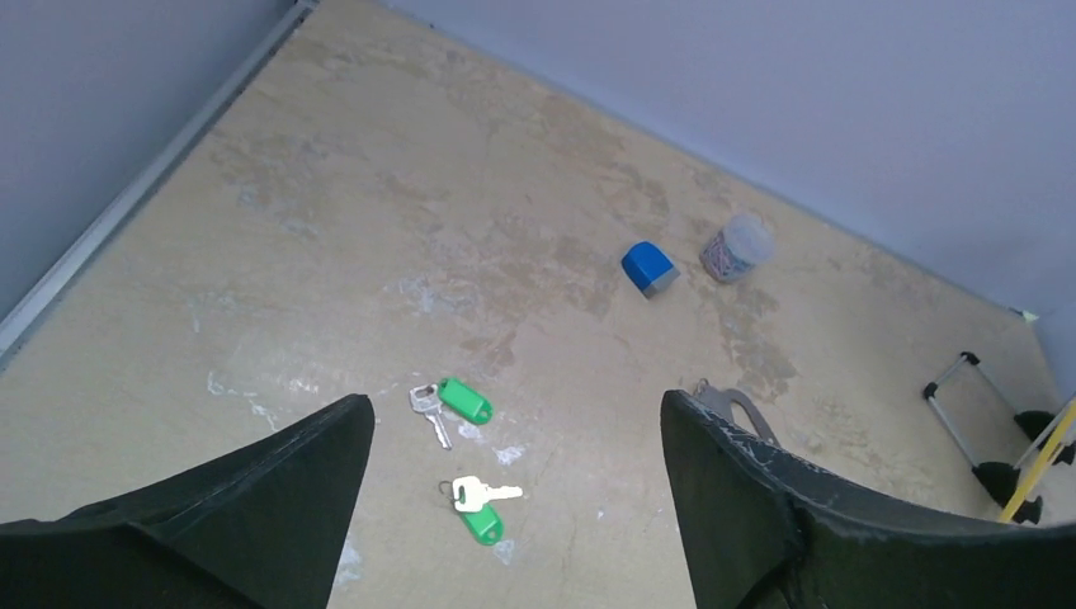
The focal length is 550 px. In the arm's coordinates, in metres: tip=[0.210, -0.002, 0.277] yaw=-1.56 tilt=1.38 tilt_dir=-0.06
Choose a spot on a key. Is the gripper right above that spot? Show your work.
Key: pixel (472, 494)
Going straight down, the gripper lands at: (390, 541)
Gap right in the image ≈ 0.054 m
Gap up in the image ≈ 0.034 m
Image right, in the arm's axes = (cos(yaw), sin(yaw)) = (cos(-1.56), sin(-1.56)) = (0.011, -1.000)
Image up, in the arm's axes = (-sin(yaw), cos(yaw)) = (1.000, 0.011)
Move = gap right · image right + gap up · image up = 0.054 · (0.011, -1.000) + 0.034 · (1.000, 0.011) = (0.035, -0.054) m
Target = tip + move = (0.210, -0.002) + (0.035, -0.054) = (0.245, -0.056) m
Distance to move = √(0.035² + (-0.054)²) = 0.064 m
Lined up (within 0.02 m)? 0.064 ≥ 0.02, so no
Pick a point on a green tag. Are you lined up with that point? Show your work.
Green tag: pixel (461, 399)
Going straight down, the gripper lands at: (390, 541)
Gap right in the image ≈ 0.039 m
Gap up in the image ≈ 0.106 m
Image right, in the arm's axes = (cos(yaw), sin(yaw)) = (cos(-1.56), sin(-1.56)) = (0.011, -1.000)
Image up, in the arm's axes = (-sin(yaw), cos(yaw)) = (1.000, 0.011)
Move = gap right · image right + gap up · image up = 0.039 · (0.011, -1.000) + 0.106 · (1.000, 0.011) = (0.106, -0.038) m
Target = tip + move = (0.210, -0.002) + (0.106, -0.038) = (0.316, -0.040) m
Distance to move = √(0.106² + (-0.038)²) = 0.113 m
Lined up (within 0.02 m)? 0.113 ≥ 0.02, so no
